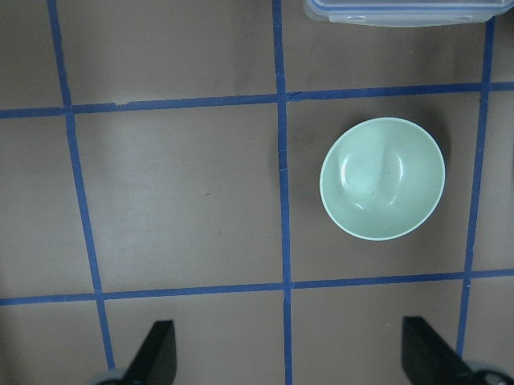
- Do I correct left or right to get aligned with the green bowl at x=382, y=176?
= right
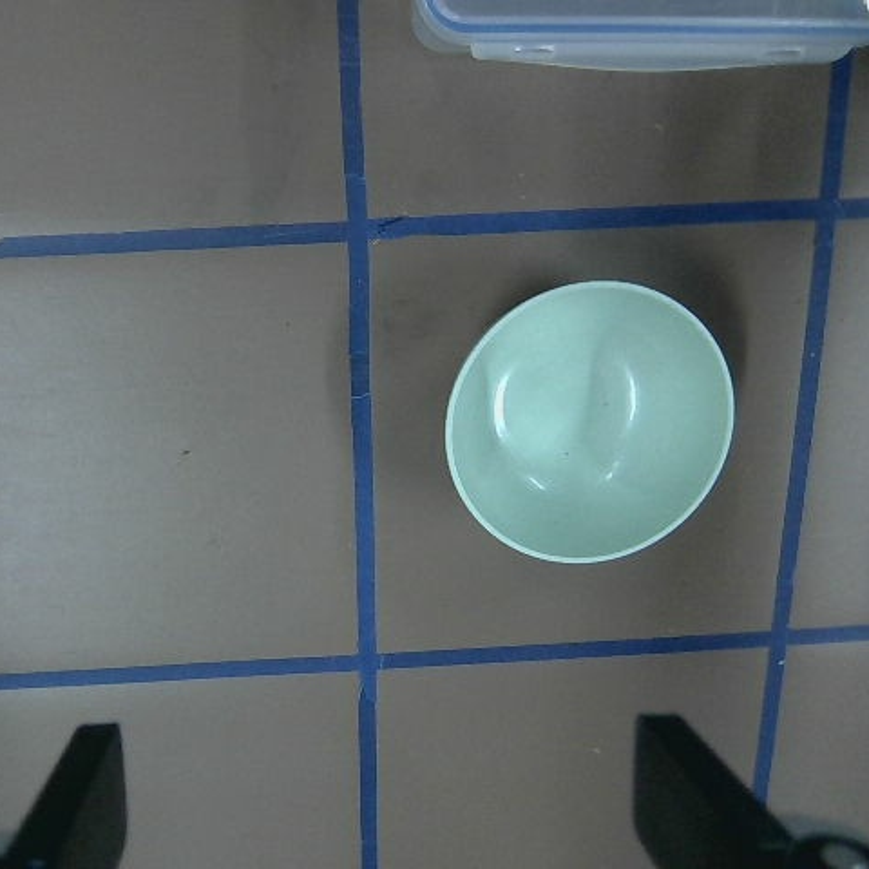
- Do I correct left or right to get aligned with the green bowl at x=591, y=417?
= right
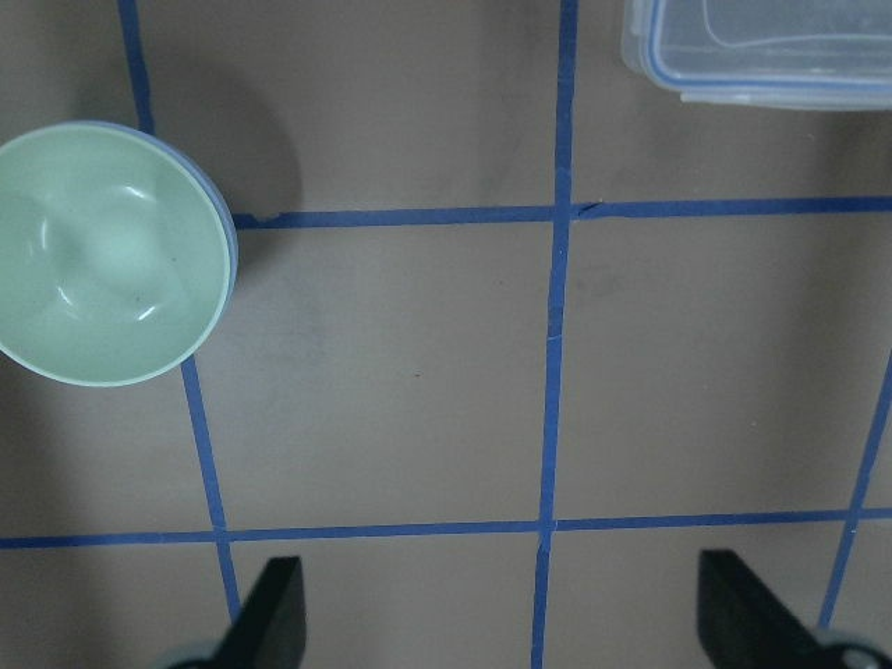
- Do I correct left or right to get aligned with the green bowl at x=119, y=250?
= left
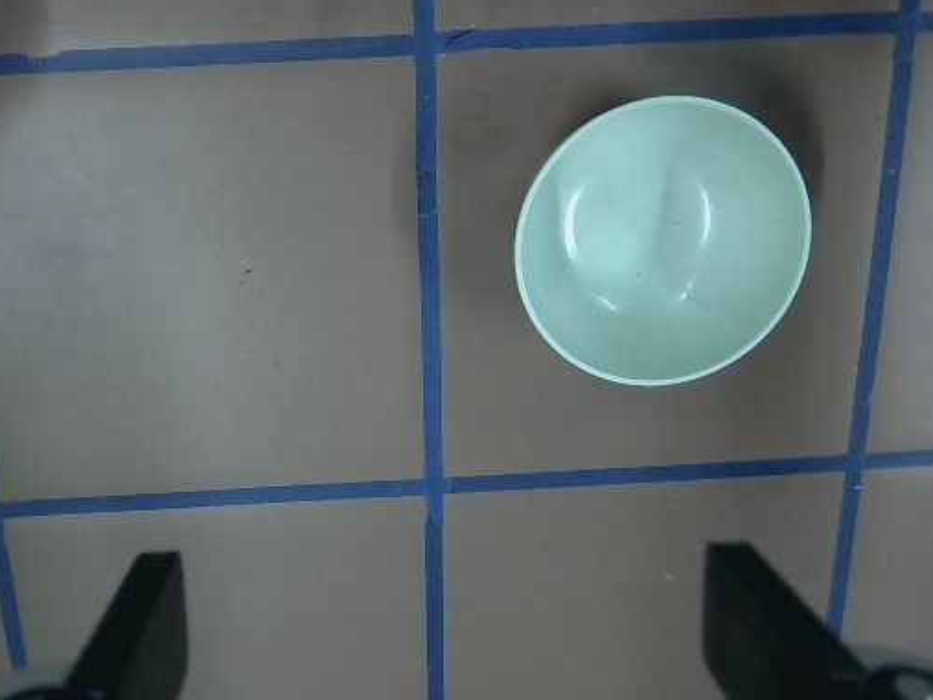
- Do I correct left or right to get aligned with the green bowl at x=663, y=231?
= right
